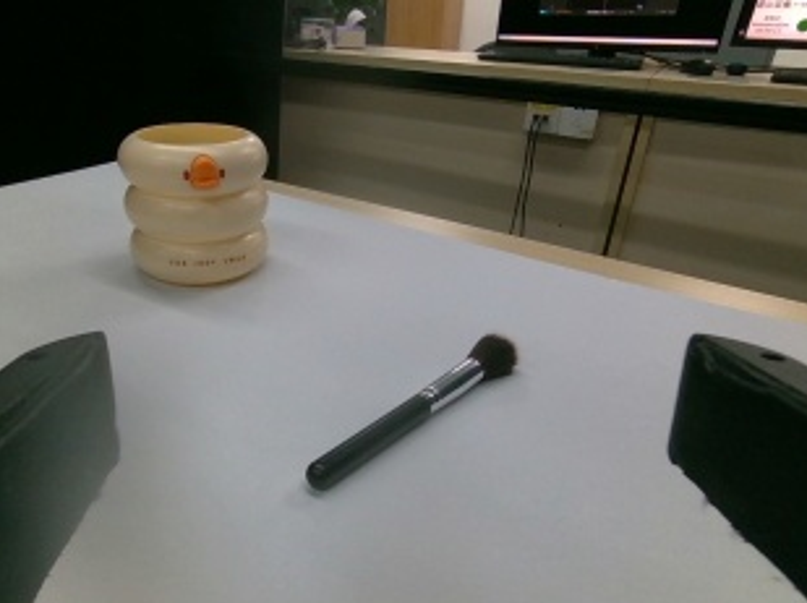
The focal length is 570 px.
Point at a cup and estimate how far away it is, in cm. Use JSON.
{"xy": [191, 202], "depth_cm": 37.3}
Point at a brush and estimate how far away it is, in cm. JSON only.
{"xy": [403, 416], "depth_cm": 26.8}
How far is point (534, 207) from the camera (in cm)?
152.9
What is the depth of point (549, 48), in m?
1.717
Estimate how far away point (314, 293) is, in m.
0.403
